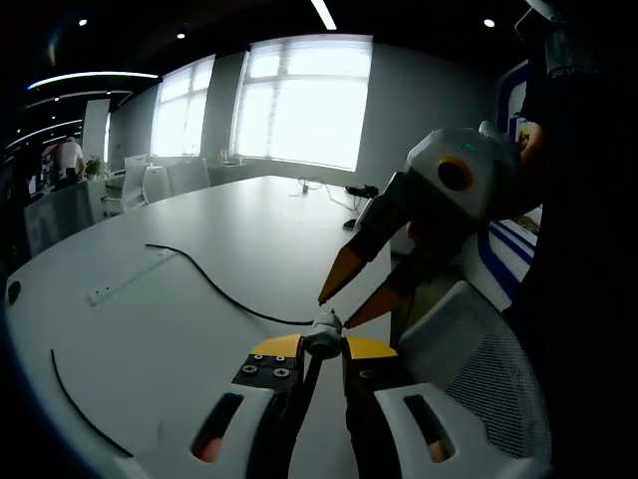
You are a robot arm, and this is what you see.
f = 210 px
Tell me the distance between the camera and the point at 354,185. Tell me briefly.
About 7.7 feet from the camera.
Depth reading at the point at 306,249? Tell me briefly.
2.1 feet, roughly.
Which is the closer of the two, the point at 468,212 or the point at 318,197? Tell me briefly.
Closer: the point at 468,212
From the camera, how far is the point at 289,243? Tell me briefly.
Its depth is about 2.2 feet.
